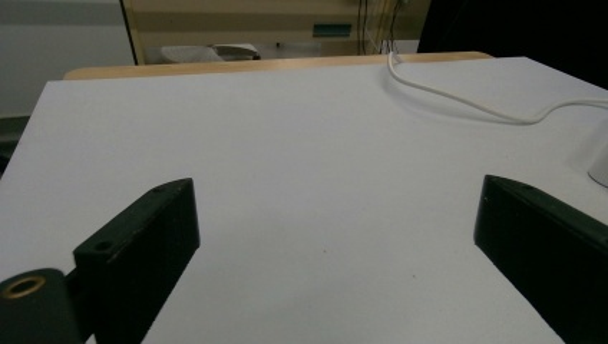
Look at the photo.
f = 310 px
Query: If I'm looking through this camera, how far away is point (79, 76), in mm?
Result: Close to 397 mm.
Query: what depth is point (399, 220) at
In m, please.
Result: The camera is 0.227 m from point (399, 220).
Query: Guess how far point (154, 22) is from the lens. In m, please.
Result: 1.119 m from the camera.
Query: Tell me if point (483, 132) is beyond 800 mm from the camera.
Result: No
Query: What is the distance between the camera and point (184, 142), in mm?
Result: Somewhere near 278 mm.
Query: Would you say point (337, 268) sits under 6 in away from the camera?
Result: No
